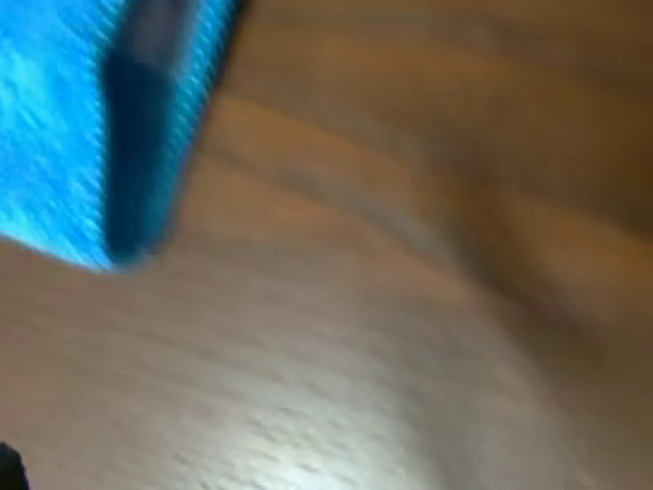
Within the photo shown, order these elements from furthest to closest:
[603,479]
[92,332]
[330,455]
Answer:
[92,332] → [330,455] → [603,479]

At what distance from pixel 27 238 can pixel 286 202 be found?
6.7 centimetres

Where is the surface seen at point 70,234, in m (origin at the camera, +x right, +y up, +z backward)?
(-0.059, 0.003, -0.187)

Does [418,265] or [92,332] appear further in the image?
[92,332]

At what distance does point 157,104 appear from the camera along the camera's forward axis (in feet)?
0.599

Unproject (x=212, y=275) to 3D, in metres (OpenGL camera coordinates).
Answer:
(-0.025, -0.007, -0.180)

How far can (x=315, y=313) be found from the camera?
0.170m

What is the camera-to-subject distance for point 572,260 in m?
0.148

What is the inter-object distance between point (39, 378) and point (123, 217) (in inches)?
1.85

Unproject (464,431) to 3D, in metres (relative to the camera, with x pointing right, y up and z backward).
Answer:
(0.028, -0.037, -0.156)

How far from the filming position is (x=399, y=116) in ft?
0.536

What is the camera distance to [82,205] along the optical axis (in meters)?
0.183

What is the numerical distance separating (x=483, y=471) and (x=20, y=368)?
11.8 centimetres

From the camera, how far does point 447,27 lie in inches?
6.30

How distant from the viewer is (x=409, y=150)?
16.2 cm

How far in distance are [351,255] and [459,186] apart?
0.027 m

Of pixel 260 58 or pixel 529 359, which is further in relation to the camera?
pixel 260 58

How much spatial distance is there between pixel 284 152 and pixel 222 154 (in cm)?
1.6

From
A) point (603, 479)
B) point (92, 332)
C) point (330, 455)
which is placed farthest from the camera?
point (92, 332)

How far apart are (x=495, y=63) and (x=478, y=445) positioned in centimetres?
7.7

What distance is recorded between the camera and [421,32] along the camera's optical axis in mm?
162

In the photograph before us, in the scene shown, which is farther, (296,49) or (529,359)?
(296,49)

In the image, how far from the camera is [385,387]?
163mm
